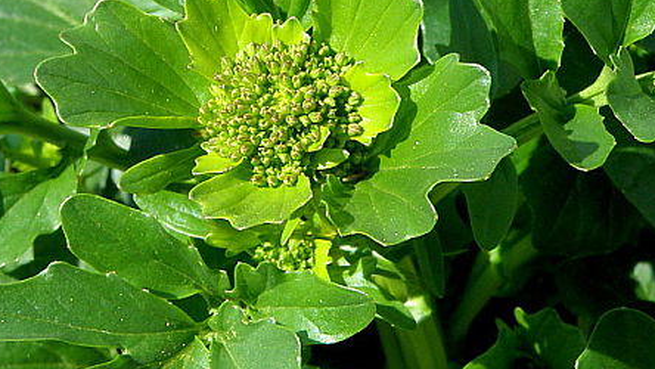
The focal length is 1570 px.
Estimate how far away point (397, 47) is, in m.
0.285
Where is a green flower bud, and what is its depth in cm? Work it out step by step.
Location: (281, 108)
Endpoints: (205, 145), (353, 62)
Span in the image = sqrt((353 - 205)**2 + (145 - 62)**2) = 170 px
Actual span ~ 3.1 cm
Depth = focal length * actual span / span in the image = 1570 * 3.1 / 170 = 28.6 cm
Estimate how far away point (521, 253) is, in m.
0.380
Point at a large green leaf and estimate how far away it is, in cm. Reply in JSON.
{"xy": [78, 313], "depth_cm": 28.2}
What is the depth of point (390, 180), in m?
0.278
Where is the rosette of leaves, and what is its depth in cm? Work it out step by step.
Location: (294, 99)
Endpoints: (42, 64), (511, 139)
Span in the image = sqrt((511 - 42)**2 + (139 - 64)**2) = 475 px
Actual span ~ 8.7 cm
Depth = focal length * actual span / span in the image = 1570 * 8.7 / 475 = 28.8 cm
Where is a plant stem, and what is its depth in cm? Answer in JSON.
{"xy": [418, 349], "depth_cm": 34.6}
